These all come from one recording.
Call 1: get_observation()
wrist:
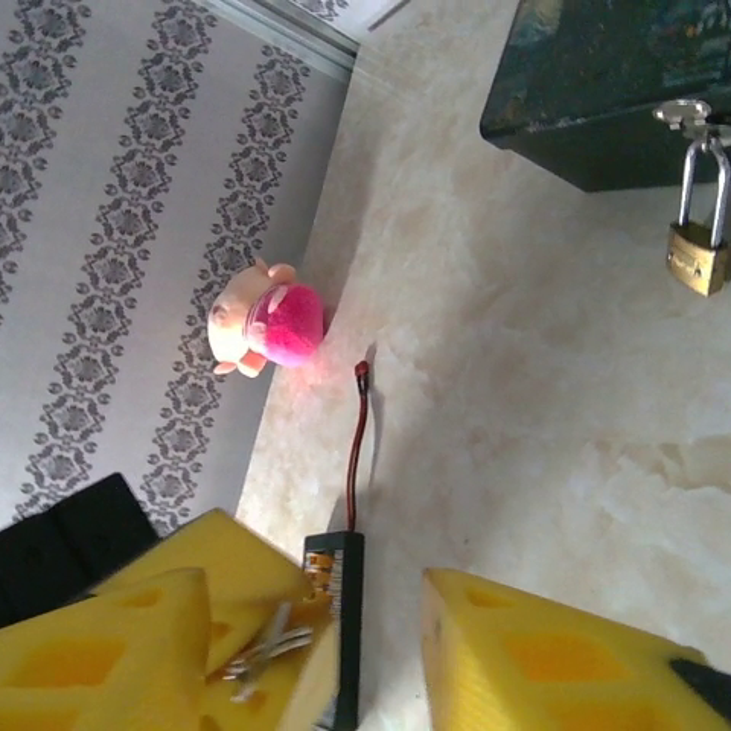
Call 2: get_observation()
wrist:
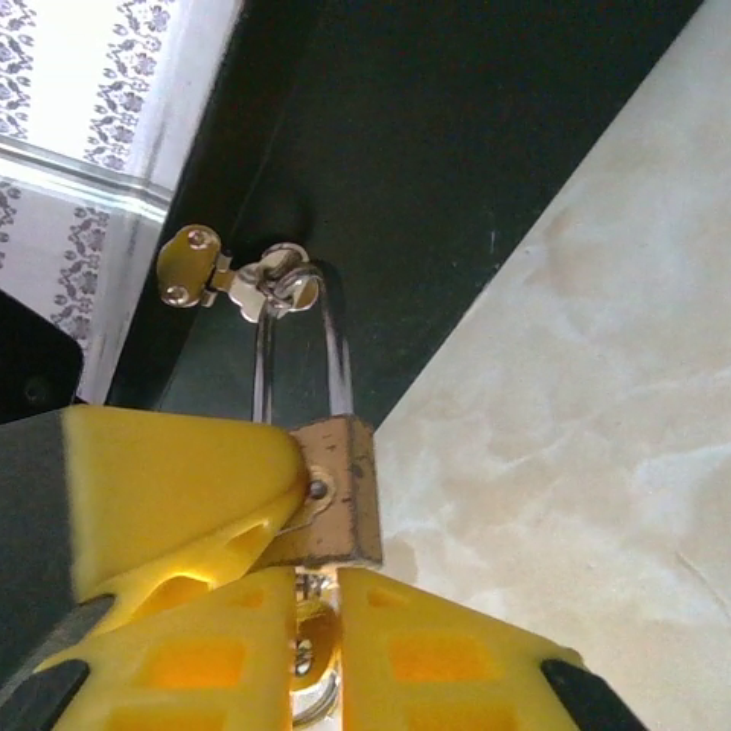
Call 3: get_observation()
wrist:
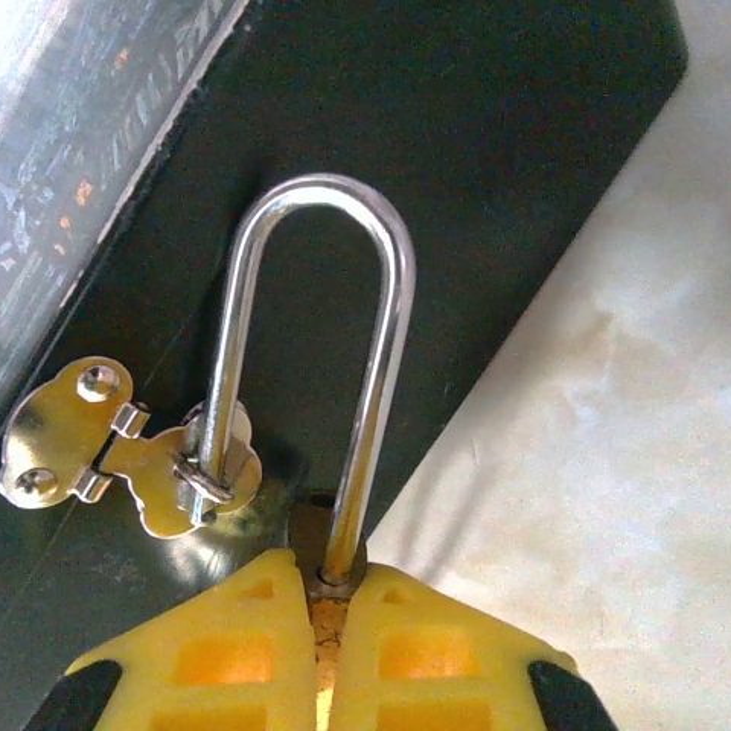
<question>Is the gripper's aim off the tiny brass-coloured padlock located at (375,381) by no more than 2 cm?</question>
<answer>no</answer>
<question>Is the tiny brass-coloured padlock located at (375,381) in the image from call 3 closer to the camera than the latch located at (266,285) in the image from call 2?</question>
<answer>yes</answer>
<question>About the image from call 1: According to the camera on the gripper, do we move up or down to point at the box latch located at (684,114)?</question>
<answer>up</answer>
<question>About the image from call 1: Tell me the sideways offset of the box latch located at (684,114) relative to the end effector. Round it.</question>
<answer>right: 15 cm</answer>
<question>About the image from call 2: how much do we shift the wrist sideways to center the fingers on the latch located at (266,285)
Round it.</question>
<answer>left: 1 cm</answer>
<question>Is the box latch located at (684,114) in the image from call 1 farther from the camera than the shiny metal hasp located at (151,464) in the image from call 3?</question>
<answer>yes</answer>
